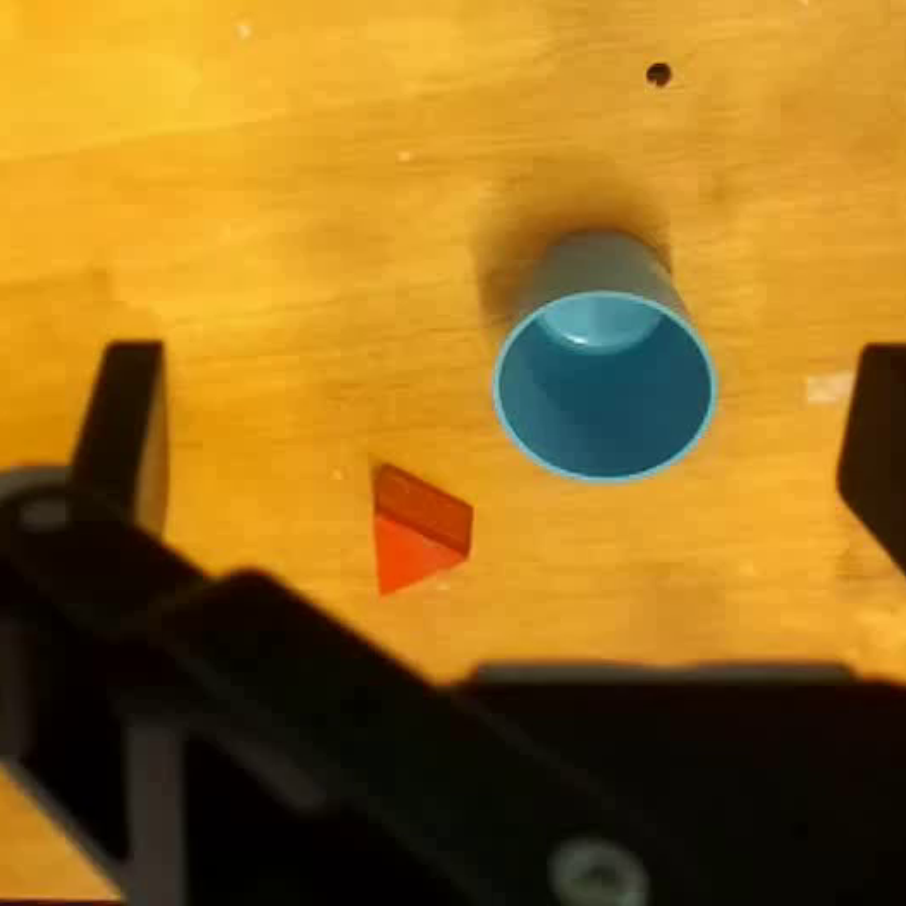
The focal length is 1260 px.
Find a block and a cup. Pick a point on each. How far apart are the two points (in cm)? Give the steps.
Block: pixel (427, 521), depth ≈ 57.6 cm
Cup: pixel (602, 370), depth ≈ 53.1 cm
Offset in the image plane ≈ 10.0 cm
Depth offset = 57.6 − 53.1 = 4.5 cm
Distance = √(offset in the image plane² + depth offset²) = √(10.0² + 4.5²) = 11.0 cm
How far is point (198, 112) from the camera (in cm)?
53.1
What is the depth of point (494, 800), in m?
0.074
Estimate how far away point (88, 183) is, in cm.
55.5
